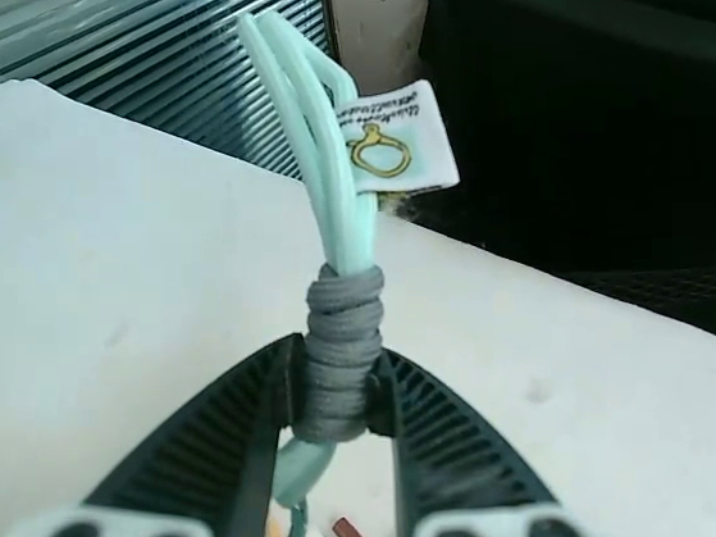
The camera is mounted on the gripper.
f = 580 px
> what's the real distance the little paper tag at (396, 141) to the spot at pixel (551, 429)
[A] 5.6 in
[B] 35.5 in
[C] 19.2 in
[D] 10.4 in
[D] 10.4 in
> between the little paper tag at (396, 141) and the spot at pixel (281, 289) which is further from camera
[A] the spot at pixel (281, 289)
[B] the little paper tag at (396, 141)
[A] the spot at pixel (281, 289)
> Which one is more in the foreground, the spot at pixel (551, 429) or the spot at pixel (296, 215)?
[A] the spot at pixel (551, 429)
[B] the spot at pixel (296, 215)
[A] the spot at pixel (551, 429)
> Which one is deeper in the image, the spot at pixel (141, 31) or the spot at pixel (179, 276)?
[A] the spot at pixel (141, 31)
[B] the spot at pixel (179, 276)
[A] the spot at pixel (141, 31)
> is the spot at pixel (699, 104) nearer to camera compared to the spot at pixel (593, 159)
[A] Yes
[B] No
[A] Yes
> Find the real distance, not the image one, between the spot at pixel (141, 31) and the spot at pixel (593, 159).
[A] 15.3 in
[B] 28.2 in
[B] 28.2 in
